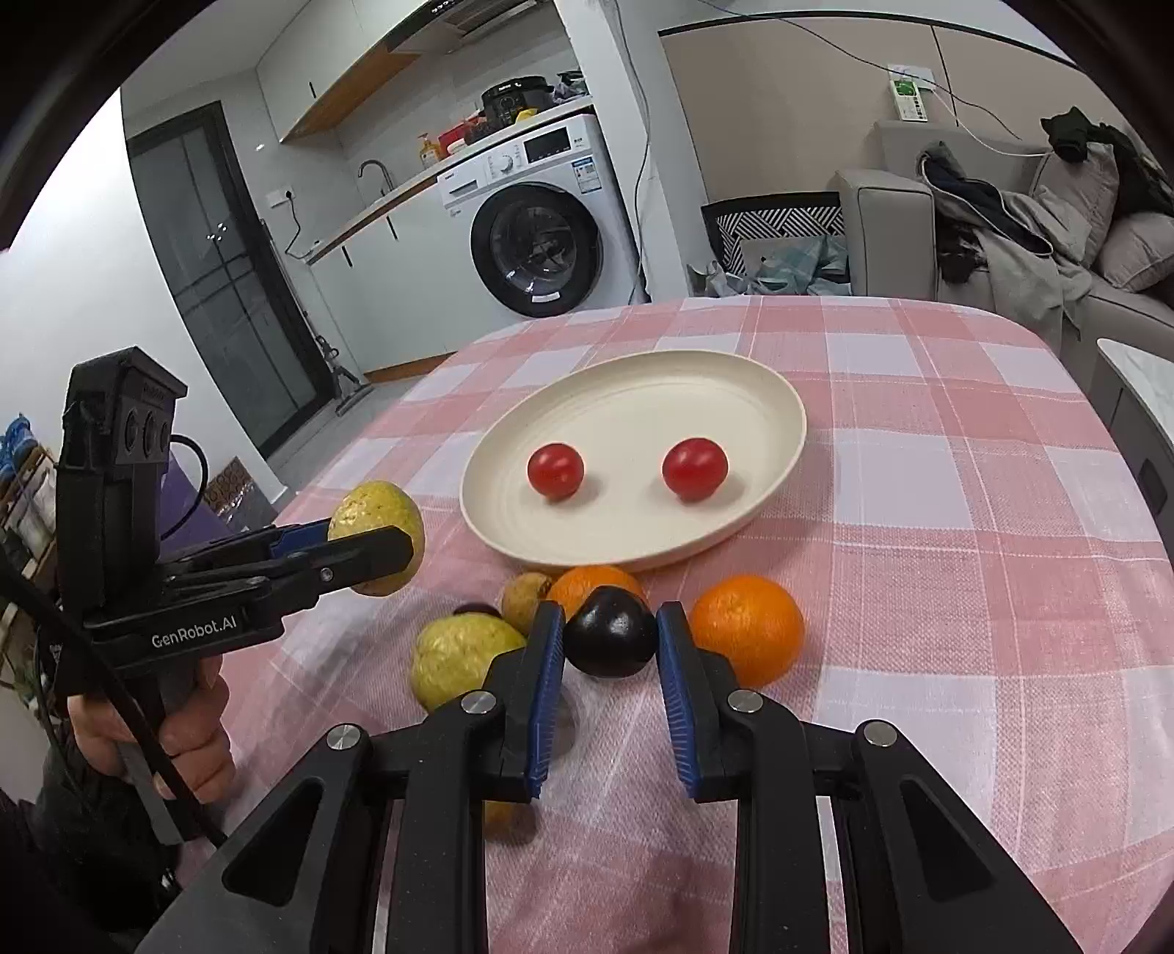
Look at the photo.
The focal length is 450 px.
Q1. In a depth image where larger numbers mean farther from the camera, which would have the smaller value, the dark plum located at (611, 641) or the small brownish fruit located at (525, 595)?
A1. the dark plum

Q2. For a time-of-flight sensor at the lens, would the small brownish fruit located at (525, 595) or the dark plum located at (611, 641) return its echo later? Answer the dark plum located at (611, 641) or the small brownish fruit located at (525, 595).
A2. the small brownish fruit

